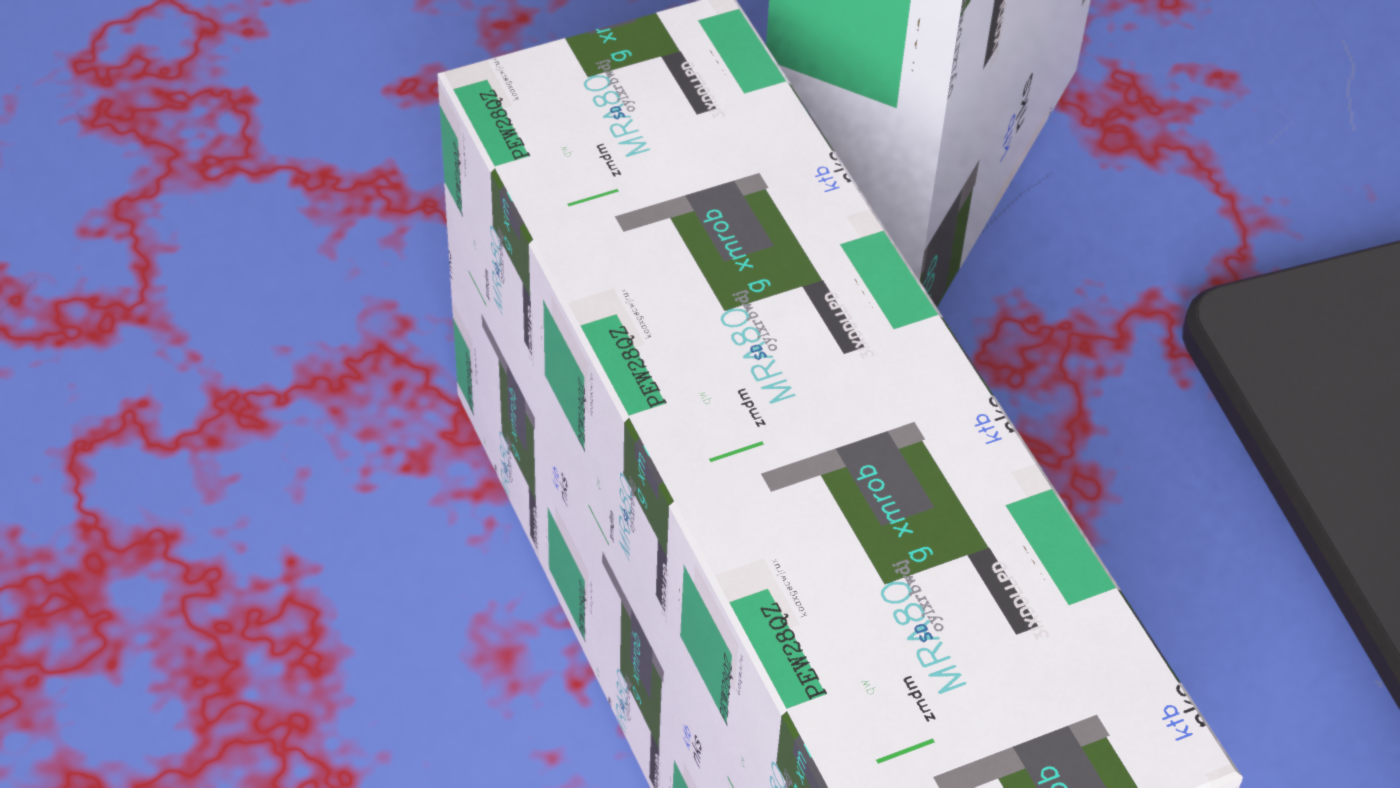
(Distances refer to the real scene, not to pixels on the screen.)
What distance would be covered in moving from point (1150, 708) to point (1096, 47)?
9.47 inches

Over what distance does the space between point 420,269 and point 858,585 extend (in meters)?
0.18

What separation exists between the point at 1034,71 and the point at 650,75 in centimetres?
11.4

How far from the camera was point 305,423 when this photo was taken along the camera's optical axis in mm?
489

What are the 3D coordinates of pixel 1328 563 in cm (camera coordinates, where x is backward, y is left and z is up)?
(-46.8, -11.4, -3.1)

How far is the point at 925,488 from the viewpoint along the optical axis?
1.233ft

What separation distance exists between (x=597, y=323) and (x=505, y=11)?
186 millimetres

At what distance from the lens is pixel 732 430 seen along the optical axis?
0.38 m

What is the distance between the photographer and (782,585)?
1.195ft

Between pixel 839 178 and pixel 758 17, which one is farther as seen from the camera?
pixel 758 17

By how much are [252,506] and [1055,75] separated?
0.19 m

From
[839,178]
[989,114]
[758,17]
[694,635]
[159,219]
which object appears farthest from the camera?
[758,17]

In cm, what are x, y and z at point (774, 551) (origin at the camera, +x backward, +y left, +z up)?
(-36.8, -1.1, -2.3)

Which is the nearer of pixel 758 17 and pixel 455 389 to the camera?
pixel 455 389

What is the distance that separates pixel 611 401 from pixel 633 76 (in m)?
0.07

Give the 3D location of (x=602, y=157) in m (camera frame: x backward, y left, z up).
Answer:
(-0.416, 0.016, 0.038)

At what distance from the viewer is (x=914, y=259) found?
0.48 meters

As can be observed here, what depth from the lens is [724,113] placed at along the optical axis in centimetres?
42.3

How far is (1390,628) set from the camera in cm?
45.8

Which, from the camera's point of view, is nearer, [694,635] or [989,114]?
[694,635]

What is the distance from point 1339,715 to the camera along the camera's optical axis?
45.6cm

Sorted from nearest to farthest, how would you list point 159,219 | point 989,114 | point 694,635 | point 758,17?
1. point 694,635
2. point 989,114
3. point 159,219
4. point 758,17

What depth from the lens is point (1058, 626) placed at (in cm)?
36.1
